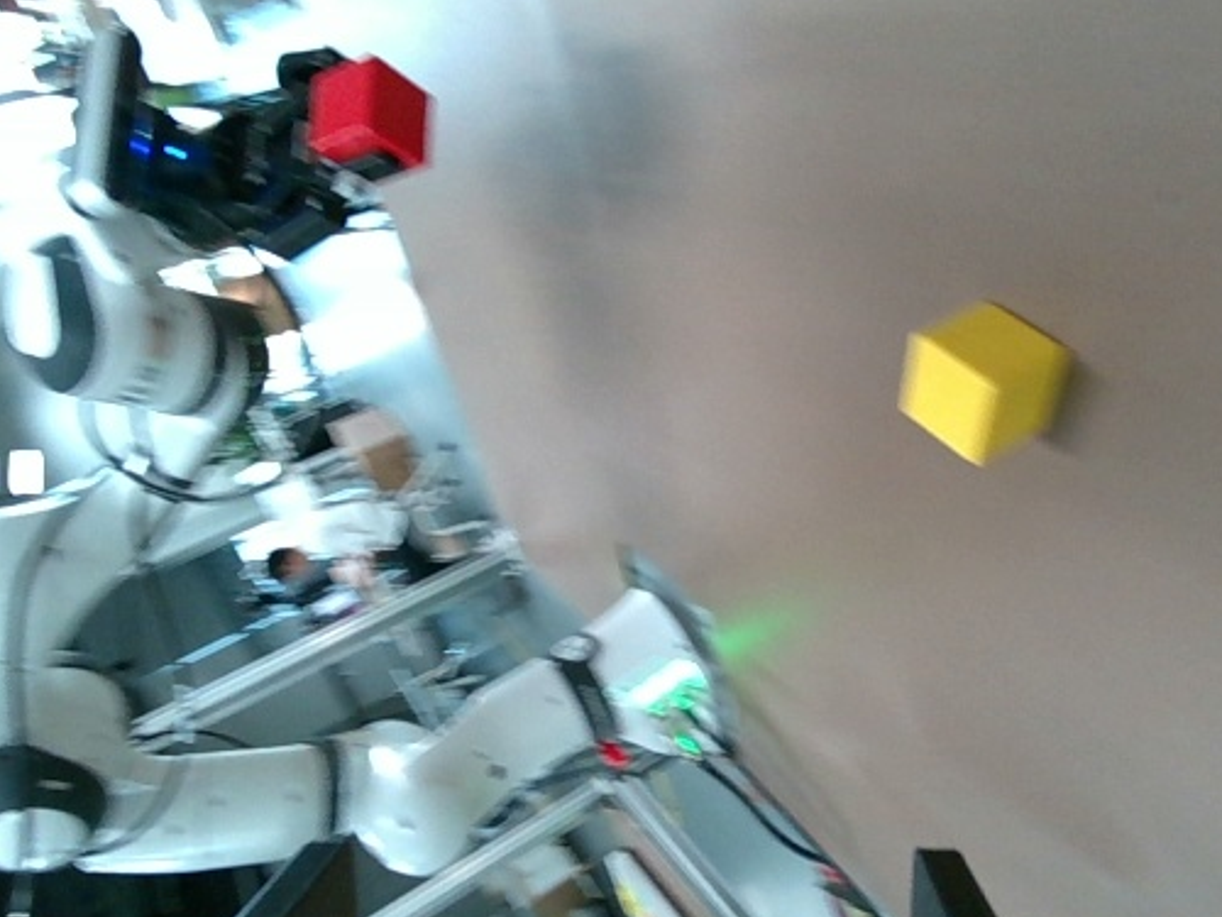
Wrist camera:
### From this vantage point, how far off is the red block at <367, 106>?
It's about 545 millimeters away.

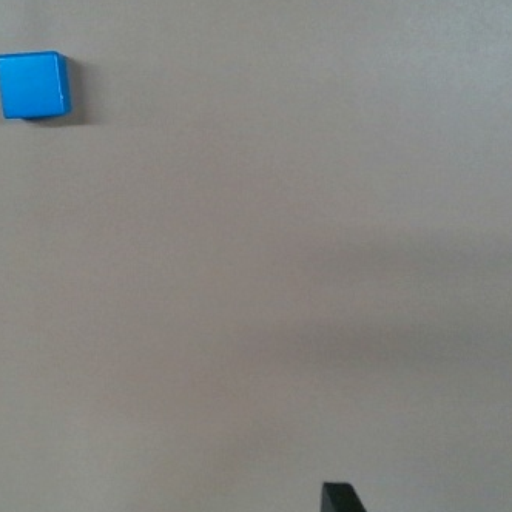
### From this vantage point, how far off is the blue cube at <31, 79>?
It's about 480 millimeters away.

